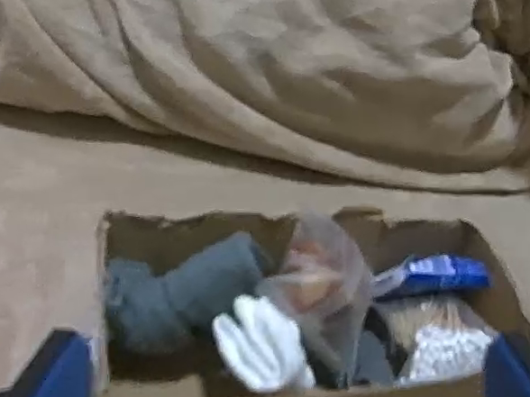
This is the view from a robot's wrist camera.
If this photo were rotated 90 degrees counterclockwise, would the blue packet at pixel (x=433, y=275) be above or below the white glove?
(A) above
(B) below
A
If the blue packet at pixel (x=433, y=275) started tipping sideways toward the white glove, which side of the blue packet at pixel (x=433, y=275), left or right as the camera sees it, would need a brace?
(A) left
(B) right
A
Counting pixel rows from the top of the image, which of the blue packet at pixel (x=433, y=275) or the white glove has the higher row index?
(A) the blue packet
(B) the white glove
B
